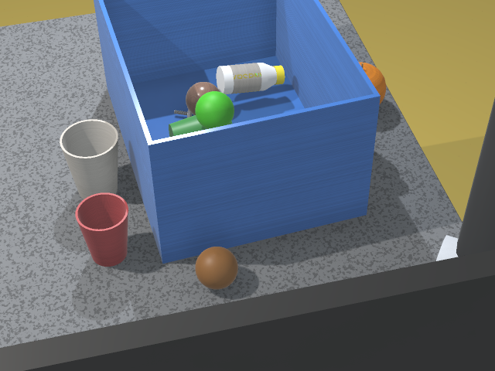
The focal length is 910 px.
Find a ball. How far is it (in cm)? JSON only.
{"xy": [214, 110], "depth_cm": 129.7}
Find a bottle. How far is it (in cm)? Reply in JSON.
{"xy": [248, 77], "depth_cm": 142.5}
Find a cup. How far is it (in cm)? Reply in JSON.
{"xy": [104, 216], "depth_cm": 124.9}
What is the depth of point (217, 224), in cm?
122.7
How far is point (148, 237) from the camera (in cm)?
128.2
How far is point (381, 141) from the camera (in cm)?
141.8
